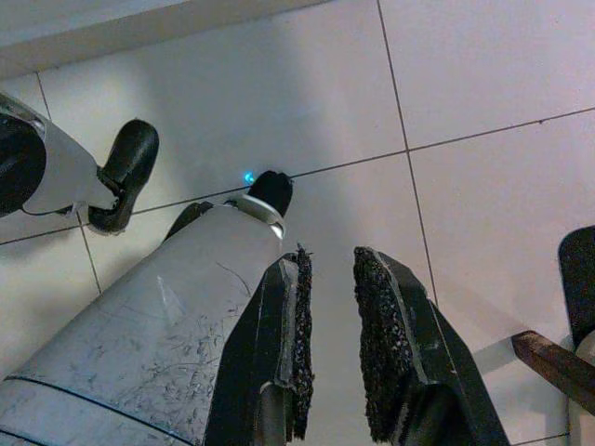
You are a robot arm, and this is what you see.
What's the length of the vector from the surface at column 57, row 246 to the surface at column 68, row 169? In meters, please.
0.341 meters
What's the length of the vector from the surface at column 287, row 87 to the surface at column 57, row 16? In meters, please.
0.340 meters
What's the length of the vector from the surface at column 182, row 149 to the surface at column 146, row 60? In meters, please.
0.156 meters
Along the optical axis, what's the offset from the surface at column 57, row 16 to the surface at column 287, row 87? In meters, please.
0.126 meters
I'd like the distance from the camera to the surface at column 125, row 360. In meters, please.
0.110 meters
Which is farther out, the surface at column 68, row 169 or the surface at column 182, row 149?
The surface at column 182, row 149
